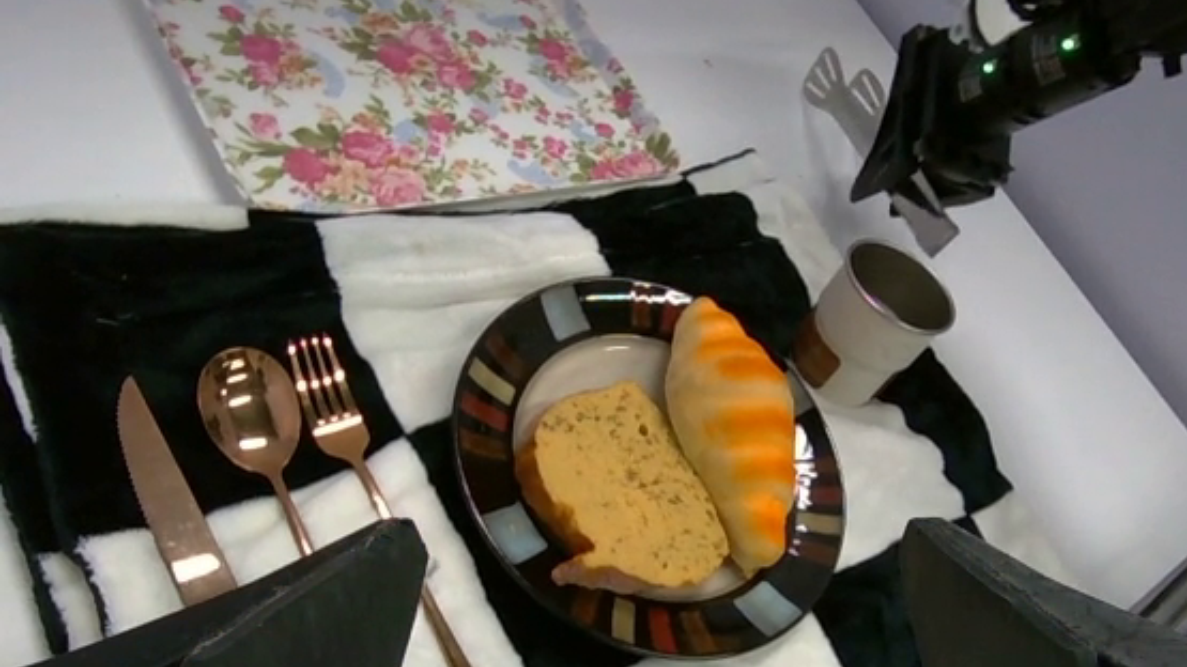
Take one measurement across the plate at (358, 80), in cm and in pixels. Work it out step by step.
True span ~ 29.2 cm
Edge pixels: (180, 72), (637, 96)
Apparent span = sqrt((637 - 180)**2 + (96 - 72)**2) = 458 px
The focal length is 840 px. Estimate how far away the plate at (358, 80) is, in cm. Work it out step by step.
Depth = focal length * true span / apparent span = 840 * 29.2 / 458 = 53.6 cm
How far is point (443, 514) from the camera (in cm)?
38.2
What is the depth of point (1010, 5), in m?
0.52
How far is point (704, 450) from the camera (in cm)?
42.4
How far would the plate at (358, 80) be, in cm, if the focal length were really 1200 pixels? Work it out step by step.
Depth = focal length * true span / apparent span = 1200 * 29.2 / 458 = 76.5 cm
